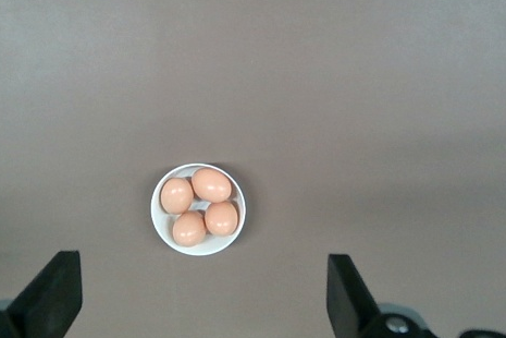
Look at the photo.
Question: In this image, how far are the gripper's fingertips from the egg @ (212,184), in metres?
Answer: Around 0.364 m

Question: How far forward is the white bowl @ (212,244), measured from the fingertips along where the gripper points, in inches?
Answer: Around 14.1 in

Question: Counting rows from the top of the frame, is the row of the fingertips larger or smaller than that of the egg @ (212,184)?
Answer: Larger

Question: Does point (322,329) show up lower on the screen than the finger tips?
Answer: Yes

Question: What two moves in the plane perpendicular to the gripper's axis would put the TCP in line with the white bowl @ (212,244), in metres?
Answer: Left 0.015 m; down 0.155 m

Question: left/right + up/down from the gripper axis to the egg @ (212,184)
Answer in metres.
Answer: Left 0.014 m; down 0.075 m

